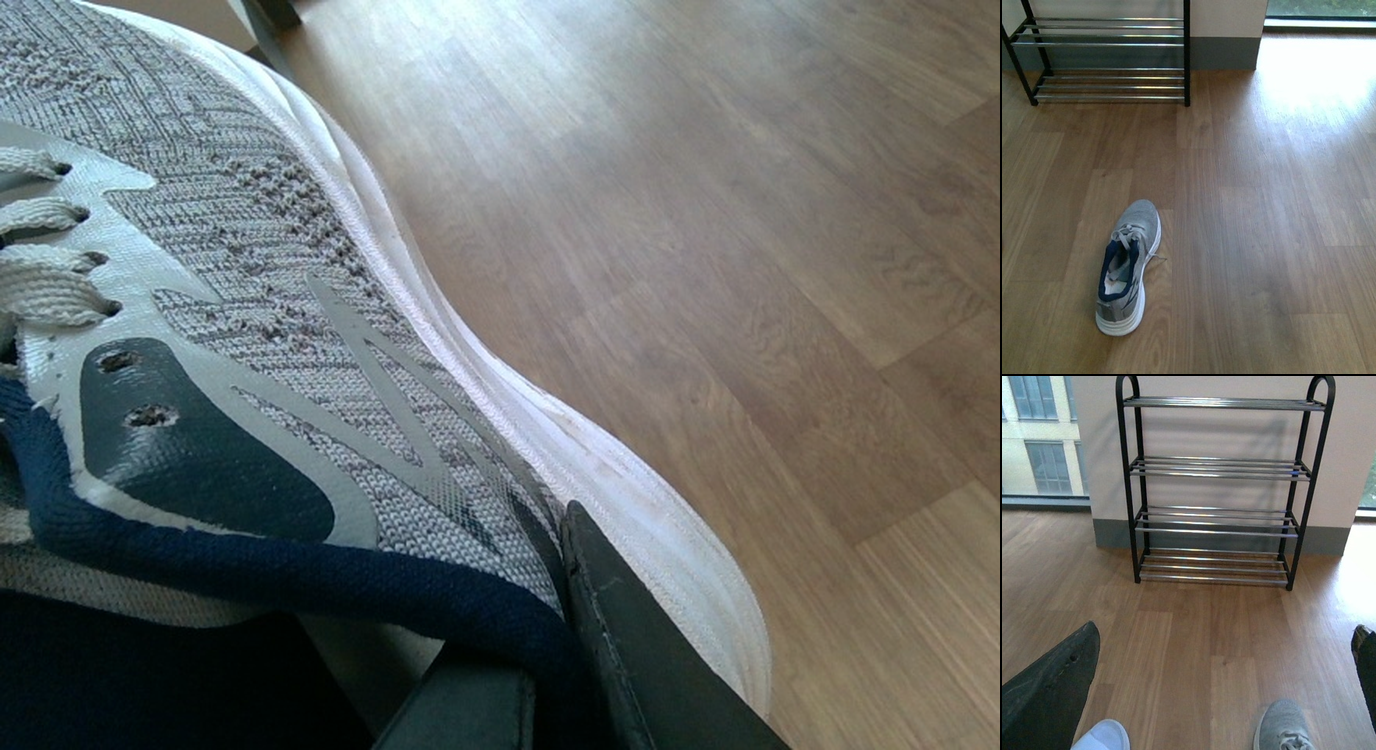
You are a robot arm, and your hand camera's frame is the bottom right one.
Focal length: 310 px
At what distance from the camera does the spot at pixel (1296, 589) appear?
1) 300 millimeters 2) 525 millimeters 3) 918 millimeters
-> 3) 918 millimeters
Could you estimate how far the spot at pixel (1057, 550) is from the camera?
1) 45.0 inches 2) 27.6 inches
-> 1) 45.0 inches
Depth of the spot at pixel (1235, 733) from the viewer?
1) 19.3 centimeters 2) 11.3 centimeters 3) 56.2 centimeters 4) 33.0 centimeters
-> 3) 56.2 centimeters
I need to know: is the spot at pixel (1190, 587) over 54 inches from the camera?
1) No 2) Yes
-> 1) No
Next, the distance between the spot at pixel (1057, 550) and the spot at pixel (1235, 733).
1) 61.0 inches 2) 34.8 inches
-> 2) 34.8 inches
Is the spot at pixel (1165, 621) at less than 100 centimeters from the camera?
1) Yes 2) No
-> 1) Yes
